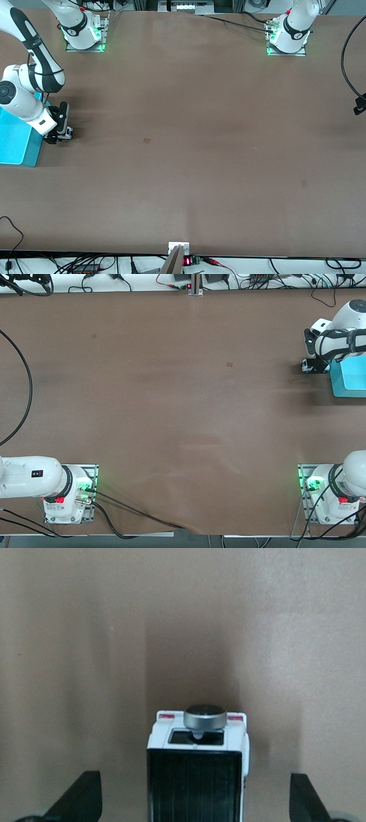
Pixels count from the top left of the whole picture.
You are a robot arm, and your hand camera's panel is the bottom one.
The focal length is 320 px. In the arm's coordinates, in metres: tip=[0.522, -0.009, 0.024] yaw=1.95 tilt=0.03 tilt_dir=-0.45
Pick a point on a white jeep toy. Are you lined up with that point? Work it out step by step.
White jeep toy: at (197, 788)
Going straight down, the gripper lands at: (198, 781)
Gap right in the picture: about 0.001 m
Gap up in the picture: about 0.006 m (as if seen from straight overhead; perspective puts the point's pixel below the landing spot)
Picture right, in the arm's axes = (cos(yaw), sin(yaw)) = (cos(1.95), sin(1.95)) = (-0.370, 0.929)
Picture up, in the arm's axes = (-sin(yaw), cos(yaw)) = (-0.929, -0.370)
Move = gap right * picture right + gap up * picture up = 0.001 * (-0.370, 0.929) + 0.006 * (-0.929, -0.370) = (-0.006, -0.001) m
Goal = tip + move = (0.522, -0.009) + (-0.006, -0.001) = (0.516, -0.010) m
Distance to move = sqrt((-0.006)^2 + (-0.001)^2) = 0.006 m
Lined up (within 0.02 m)? 0.006 < 0.02, so yes
